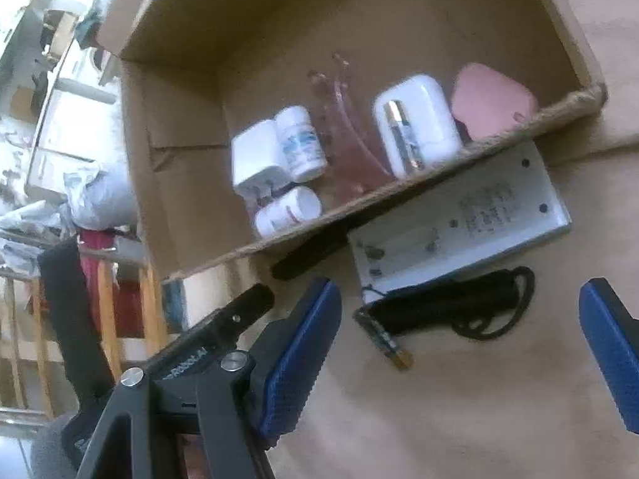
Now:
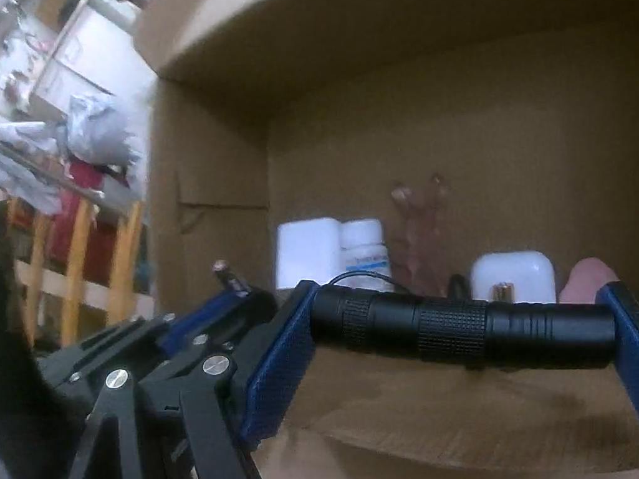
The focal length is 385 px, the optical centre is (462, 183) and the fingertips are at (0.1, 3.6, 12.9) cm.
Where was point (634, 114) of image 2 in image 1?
out of view
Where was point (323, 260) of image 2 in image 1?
[267, 151]
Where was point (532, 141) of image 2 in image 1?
out of view
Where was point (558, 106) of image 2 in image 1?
out of view
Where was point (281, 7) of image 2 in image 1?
out of view
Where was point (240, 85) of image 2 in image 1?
[185, 50]
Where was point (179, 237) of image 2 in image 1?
[154, 174]
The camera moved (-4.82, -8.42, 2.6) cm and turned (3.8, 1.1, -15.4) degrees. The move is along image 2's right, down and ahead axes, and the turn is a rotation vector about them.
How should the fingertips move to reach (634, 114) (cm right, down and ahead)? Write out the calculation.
In image 1: out of view, so can't triangulate
Depth ≈ 17.8 cm
Right of the camera ≈ 8.7 cm
Down from the camera ≈ -3.5 cm
Offset = (right, down, depth) − fingertips = (8.7, -3.5, 17.8) − (0.1, 3.6, 12.9) = (8.6, -7.1, 4.9) cm
Between the fingers? no
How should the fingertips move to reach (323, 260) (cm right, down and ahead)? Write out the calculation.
In image 1: (267, 151)
Lens distortion: too large to triangulate
Depth ≈ 20.2 cm
Right of the camera ≈ -7.8 cm
Down from the camera ≈ 4.3 cm
Offset = (right, down, depth) − fingertips = (-7.8, 4.3, 20.2) − (0.1, 3.6, 12.9) = (-7.9, 0.7, 7.3) cm
Between the fingers? no
